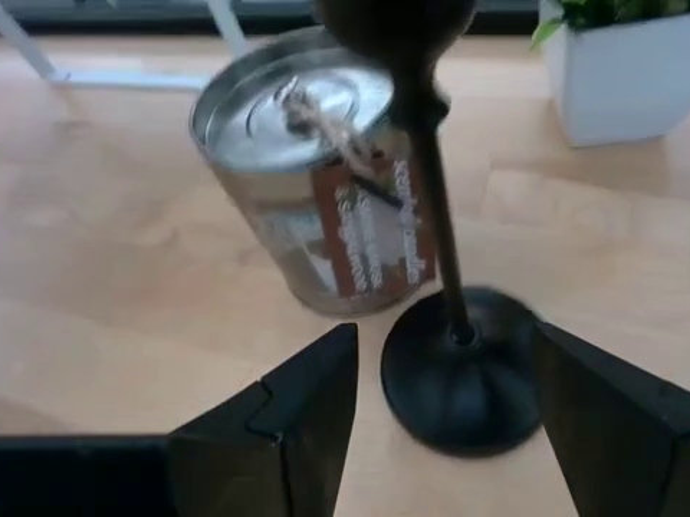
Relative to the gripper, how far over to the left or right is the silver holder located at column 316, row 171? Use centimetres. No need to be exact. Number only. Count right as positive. -3
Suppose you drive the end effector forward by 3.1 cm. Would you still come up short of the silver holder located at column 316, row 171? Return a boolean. True
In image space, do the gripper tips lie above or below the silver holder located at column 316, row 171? Below
